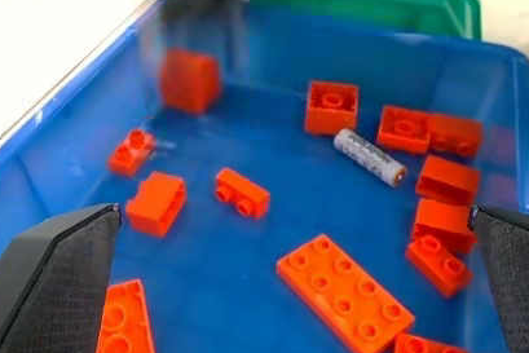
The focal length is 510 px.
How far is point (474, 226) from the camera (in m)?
0.103
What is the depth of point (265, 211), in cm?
27.6
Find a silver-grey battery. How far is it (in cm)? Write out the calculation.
Pixel: (366, 154)
Endpoints: (338, 134), (401, 179)
Span in pixels = √((401 - 338)² + (179 - 134)²) = 77 px
Real span ≈ 4.6 cm
Depth = focal length · real span / span in pixels = 510 · 4.6 / 77 = 30.5 cm
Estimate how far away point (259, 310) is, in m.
0.233
